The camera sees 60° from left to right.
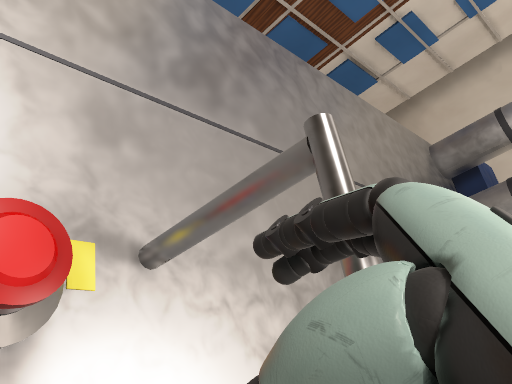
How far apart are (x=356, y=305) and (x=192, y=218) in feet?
1.760

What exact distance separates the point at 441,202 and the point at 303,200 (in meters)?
1.000

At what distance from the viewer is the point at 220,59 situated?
1112mm

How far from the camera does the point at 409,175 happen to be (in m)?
1.721

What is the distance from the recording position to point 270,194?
1.741ft

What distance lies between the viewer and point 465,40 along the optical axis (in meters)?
2.729

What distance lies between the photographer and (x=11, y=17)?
0.713 meters

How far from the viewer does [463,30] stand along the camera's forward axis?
264.9 cm

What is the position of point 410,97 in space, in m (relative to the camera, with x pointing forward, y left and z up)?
(3.357, -1.161, 0.710)

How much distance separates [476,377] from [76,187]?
0.667 m

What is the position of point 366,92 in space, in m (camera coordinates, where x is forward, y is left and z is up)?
(3.014, -0.745, 0.671)

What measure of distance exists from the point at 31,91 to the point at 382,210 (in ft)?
2.293

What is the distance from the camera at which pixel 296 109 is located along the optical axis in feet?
4.221

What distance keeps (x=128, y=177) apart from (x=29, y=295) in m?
0.306

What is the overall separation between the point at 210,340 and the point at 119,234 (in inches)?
8.60

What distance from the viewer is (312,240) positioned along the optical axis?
15.5 centimetres

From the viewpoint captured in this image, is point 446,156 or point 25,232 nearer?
point 25,232

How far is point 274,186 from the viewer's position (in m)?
0.519

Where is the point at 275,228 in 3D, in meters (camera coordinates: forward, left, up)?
(0.170, -0.007, -0.014)

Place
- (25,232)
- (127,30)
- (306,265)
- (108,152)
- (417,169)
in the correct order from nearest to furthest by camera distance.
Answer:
(306,265) → (25,232) → (108,152) → (127,30) → (417,169)

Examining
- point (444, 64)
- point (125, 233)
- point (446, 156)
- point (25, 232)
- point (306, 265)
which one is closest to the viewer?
point (306, 265)

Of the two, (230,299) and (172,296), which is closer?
(172,296)

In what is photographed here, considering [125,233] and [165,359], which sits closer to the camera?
[165,359]
